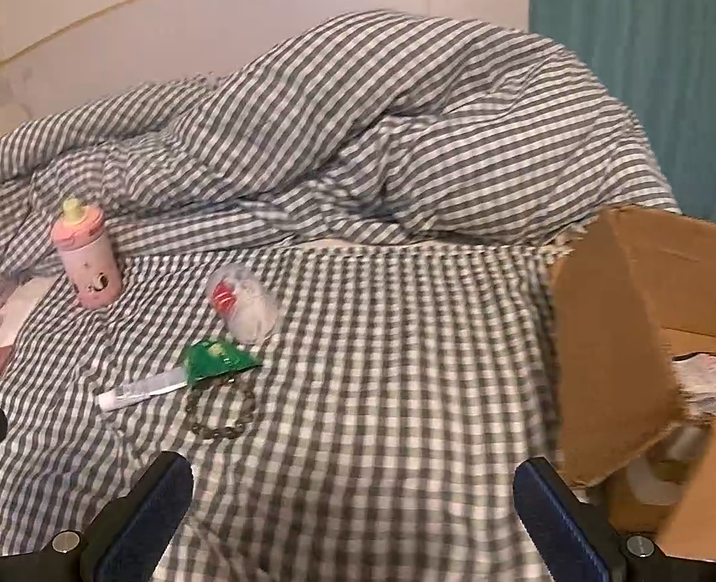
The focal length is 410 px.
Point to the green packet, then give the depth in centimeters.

215,361, 38.1 centimetres

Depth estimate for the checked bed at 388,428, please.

Approximately 33.6 centimetres

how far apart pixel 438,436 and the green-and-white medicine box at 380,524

Green-and-white medicine box not found

